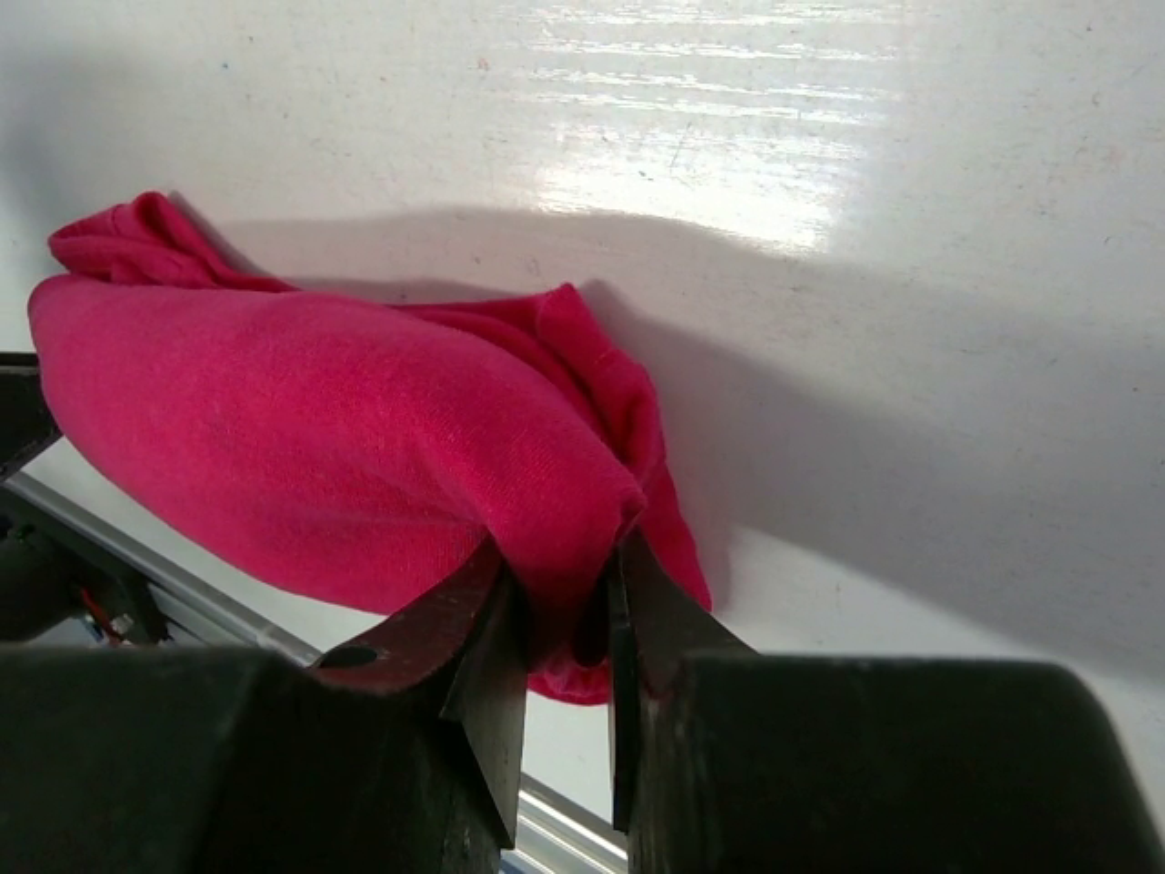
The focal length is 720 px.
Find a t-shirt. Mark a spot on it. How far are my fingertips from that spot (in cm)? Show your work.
Where the fingertips would meet: pixel (571, 522), depth ≈ 14.9 cm
T-shirt: pixel (310, 447), depth ≈ 14.4 cm
Forward = object depth - fingertip depth = 14.4 - 14.9 = -0.5 cm
Right of the fingertips ≈ -5.3 cm
Down from the fingertips ≈ -1.6 cm
Distance = √(forward² + right² + down²) = √((-0.5)² + (-5.3)² + (-1.6)²) = 5.6 cm
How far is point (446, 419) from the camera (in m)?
0.124
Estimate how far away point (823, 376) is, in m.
0.131
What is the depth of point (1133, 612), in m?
0.121
